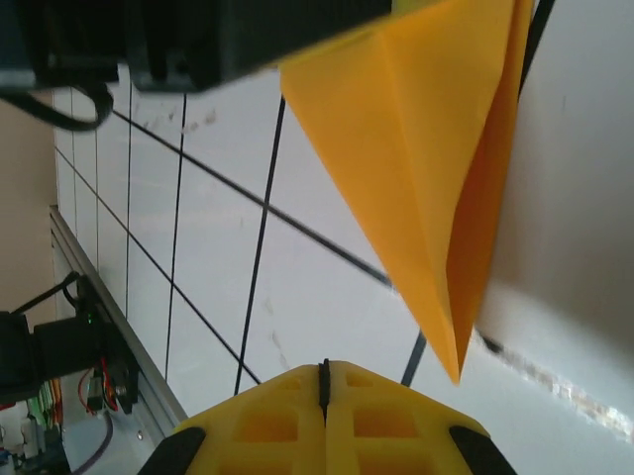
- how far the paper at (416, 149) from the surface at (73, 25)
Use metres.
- 0.096 m
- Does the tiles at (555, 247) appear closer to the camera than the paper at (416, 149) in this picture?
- Yes
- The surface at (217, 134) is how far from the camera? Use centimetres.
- 22.2 cm
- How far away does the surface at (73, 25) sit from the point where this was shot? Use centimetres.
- 7.4 cm
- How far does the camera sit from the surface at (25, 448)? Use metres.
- 1.132 m
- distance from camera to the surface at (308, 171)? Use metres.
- 0.171 m
